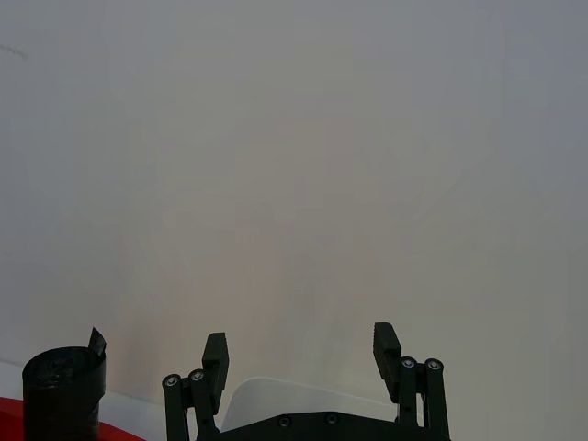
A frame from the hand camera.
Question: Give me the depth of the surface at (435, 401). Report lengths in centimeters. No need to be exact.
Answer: Around 12 centimeters.

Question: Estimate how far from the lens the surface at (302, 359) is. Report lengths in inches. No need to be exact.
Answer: Roughly 14 inches.

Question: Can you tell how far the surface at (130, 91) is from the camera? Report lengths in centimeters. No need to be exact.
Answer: Close to 30 centimeters.

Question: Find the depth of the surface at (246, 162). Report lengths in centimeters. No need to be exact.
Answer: 31 centimeters.

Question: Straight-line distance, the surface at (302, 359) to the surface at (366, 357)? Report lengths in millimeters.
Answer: 63 millimeters

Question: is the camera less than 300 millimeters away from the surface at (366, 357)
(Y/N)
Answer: N.

